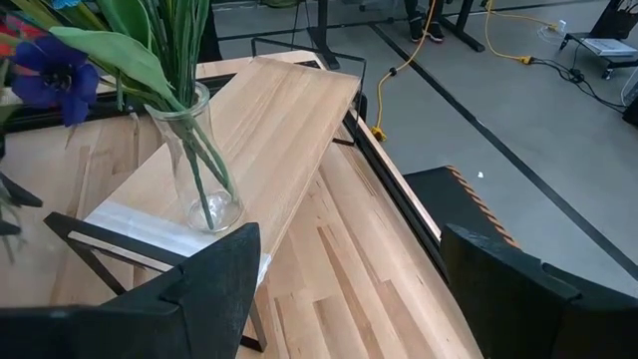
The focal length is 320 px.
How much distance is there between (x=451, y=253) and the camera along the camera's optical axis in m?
0.10

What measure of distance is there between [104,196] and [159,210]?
0.924ft

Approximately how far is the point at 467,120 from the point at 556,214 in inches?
32.22

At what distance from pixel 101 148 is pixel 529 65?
10.299ft

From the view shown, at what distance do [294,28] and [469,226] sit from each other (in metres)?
2.44

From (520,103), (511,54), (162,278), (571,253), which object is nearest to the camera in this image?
(162,278)

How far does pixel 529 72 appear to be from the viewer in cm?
261.9

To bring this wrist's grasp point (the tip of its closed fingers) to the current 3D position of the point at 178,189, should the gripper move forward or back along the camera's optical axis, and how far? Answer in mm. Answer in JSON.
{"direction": "forward", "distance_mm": 190}

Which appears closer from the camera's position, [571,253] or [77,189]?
[77,189]

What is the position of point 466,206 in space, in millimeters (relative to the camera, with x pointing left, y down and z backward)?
(-698, 136, -1604)

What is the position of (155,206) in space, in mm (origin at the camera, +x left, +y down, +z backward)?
(179, 29, -338)

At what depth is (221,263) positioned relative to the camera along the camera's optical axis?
0.246ft

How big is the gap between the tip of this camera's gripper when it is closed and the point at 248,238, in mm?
37

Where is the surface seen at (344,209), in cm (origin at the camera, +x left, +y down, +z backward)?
(-3.1, 5.0, -53.7)

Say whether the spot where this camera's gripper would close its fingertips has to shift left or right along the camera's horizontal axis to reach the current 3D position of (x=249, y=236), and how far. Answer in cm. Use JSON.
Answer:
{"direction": "left", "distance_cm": 3.2}

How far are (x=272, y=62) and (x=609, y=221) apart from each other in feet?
6.13

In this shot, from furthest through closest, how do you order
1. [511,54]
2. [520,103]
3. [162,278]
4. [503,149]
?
[511,54], [520,103], [503,149], [162,278]

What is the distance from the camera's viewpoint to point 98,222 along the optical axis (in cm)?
32.4

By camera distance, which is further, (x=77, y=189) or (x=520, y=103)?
(x=520, y=103)

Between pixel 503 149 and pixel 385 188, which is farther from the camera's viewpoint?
pixel 503 149

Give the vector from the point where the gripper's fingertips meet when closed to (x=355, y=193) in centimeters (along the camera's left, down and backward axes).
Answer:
(-4.1, 0.6, -45.3)

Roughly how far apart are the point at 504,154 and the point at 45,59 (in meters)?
2.16

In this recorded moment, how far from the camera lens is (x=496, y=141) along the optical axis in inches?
79.01

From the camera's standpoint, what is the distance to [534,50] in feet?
9.43

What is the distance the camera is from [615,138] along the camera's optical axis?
6.753 feet

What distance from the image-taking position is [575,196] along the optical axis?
1.70 meters

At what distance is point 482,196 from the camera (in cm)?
168.4
